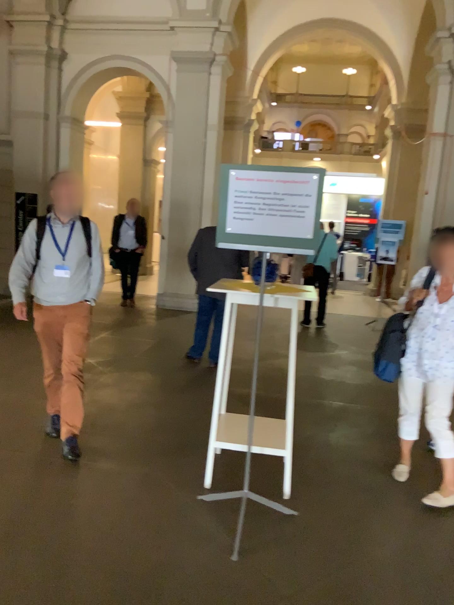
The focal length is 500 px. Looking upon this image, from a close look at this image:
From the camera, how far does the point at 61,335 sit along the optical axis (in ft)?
10.7

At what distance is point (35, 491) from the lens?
2744 millimetres

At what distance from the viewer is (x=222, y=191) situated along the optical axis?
95.1 inches

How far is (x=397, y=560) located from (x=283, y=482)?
684mm

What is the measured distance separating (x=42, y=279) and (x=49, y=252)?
177mm

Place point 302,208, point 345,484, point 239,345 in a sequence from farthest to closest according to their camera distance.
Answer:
point 345,484 > point 239,345 > point 302,208

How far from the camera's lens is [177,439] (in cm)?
353

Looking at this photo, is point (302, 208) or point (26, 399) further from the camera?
point (26, 399)

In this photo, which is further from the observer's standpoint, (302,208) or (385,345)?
(385,345)

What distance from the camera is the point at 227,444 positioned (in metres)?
2.84

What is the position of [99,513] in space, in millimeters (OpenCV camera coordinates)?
(-664, 1095, 2586)

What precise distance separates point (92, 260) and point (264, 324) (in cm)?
147

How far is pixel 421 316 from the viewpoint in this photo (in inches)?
121

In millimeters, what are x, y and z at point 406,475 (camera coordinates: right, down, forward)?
(1114, 1087, 3125)

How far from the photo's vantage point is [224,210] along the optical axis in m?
2.43

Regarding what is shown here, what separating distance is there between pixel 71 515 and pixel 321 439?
1.88 metres

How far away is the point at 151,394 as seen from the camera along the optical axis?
4.38 meters

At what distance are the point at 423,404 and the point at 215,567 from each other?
1701mm

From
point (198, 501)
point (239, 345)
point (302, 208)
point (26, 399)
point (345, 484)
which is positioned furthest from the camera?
point (26, 399)

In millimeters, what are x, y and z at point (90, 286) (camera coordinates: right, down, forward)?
(-932, -100, 3383)

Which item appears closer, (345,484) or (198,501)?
(198,501)

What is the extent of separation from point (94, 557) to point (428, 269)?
8.04 feet

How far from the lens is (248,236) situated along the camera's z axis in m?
2.41
